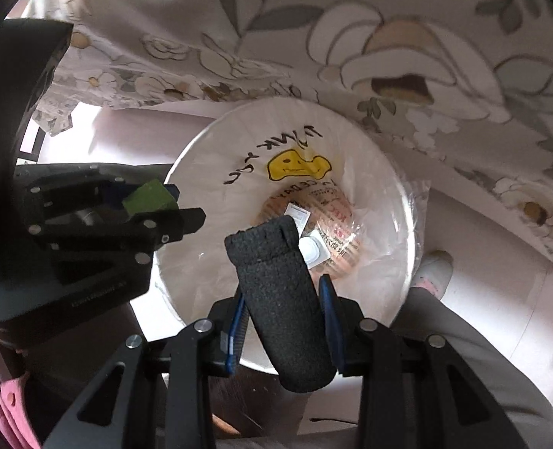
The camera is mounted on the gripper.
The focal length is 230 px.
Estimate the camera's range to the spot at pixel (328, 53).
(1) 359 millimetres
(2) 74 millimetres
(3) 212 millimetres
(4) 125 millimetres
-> (2)
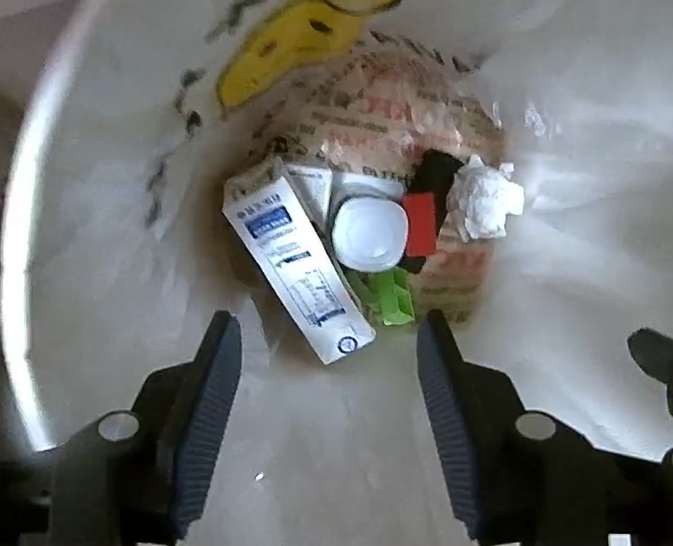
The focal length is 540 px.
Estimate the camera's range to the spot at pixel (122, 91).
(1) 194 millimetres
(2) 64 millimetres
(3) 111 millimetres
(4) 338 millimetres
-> (3)
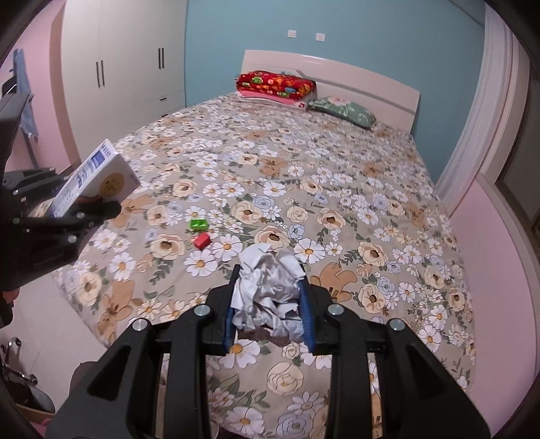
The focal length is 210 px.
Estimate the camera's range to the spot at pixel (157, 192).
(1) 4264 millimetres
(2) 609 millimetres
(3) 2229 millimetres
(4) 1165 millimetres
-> (2)
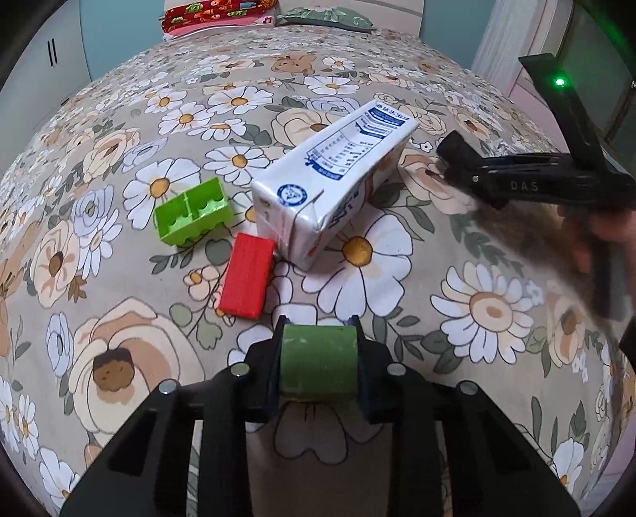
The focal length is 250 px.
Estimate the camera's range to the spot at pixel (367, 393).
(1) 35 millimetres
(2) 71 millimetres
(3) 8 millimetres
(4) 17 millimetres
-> (2)
